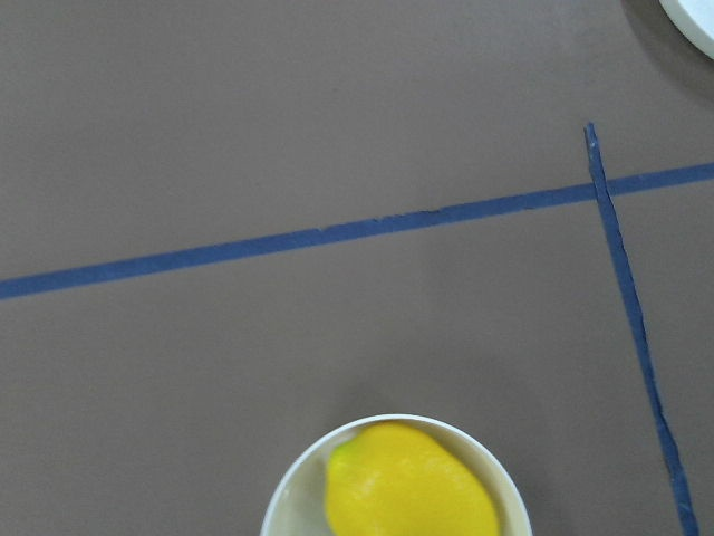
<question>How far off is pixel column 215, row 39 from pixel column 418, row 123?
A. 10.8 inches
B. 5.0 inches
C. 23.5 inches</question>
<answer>B</answer>
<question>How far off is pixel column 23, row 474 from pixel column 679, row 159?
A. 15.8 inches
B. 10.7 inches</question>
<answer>A</answer>
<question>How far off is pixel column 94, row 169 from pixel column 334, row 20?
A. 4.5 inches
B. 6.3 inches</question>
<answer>B</answer>
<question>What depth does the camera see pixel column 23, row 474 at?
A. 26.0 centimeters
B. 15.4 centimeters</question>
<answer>A</answer>
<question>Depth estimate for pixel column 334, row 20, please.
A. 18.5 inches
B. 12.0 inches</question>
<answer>B</answer>
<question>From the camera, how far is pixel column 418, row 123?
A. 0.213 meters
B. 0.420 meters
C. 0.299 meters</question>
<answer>C</answer>
